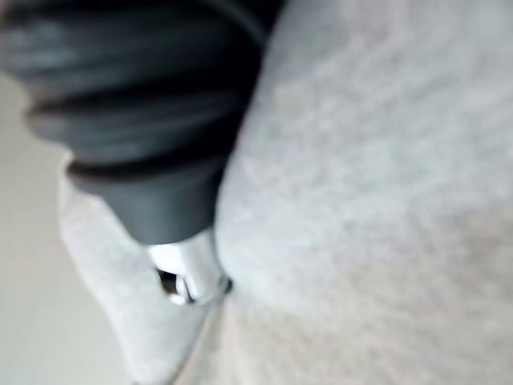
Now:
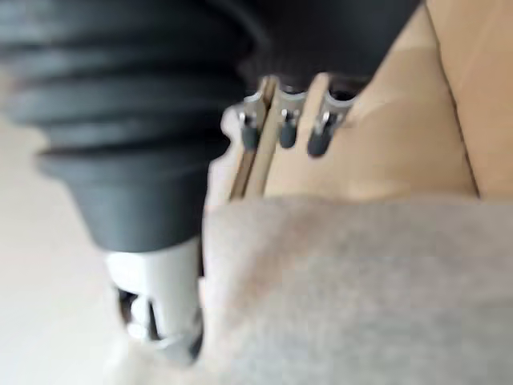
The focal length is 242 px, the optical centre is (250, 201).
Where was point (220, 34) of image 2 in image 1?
on the gripper
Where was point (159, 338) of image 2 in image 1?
moved
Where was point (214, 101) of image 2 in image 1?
on the gripper
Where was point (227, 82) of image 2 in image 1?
on the gripper
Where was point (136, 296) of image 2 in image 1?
on the gripper
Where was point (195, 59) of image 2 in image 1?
on the gripper
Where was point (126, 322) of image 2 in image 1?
on the gripper
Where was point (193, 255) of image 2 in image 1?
on the gripper
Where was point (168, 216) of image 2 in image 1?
on the gripper
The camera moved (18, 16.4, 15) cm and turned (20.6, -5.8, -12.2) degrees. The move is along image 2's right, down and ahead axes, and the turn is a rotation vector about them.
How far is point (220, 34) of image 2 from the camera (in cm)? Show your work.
Same point in image 1: it moves with the camera, so can't triangulate
Depth by eye: about 5.4 cm
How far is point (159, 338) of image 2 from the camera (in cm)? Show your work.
Same point in image 1: it moved, so can't triangulate
Depth by eye: about 9.1 cm
